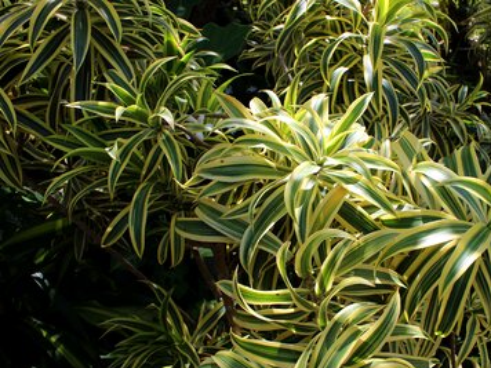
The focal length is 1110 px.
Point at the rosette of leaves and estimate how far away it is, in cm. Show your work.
Position in the image: (139, 149)
Endpoints: (101, 243), (192, 36)
Size in the image = √((192 - 101)² + (243 - 36)²) = 226 px
Real size ≈ 35.1 cm
Depth = focal length × real size / size in the image = 1110 × 35.1 / 226 = 172.4 cm
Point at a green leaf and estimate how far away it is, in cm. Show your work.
Position in the image: (240, 168)
Endpoints: (196, 168), (284, 170)
Size in the image = √((284 - 196)² + (170 - 168)²) = 88 px
Real size ≈ 12.3 cm
Depth = focal length × real size / size in the image = 1110 × 12.3 / 88 = 155.1 cm
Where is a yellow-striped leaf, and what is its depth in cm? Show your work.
Position in the image: (139, 217)
Endpoints: (138, 255), (144, 182)
Size in the image = √((144 - 138)² + (255 - 182)²) = 73 px
Real size ≈ 10.9 cm
Depth = focal length × real size / size in the image = 1110 × 10.9 / 73 = 165.7 cm
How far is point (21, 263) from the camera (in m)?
2.310
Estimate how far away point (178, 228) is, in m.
1.667
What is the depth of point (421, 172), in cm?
151.3
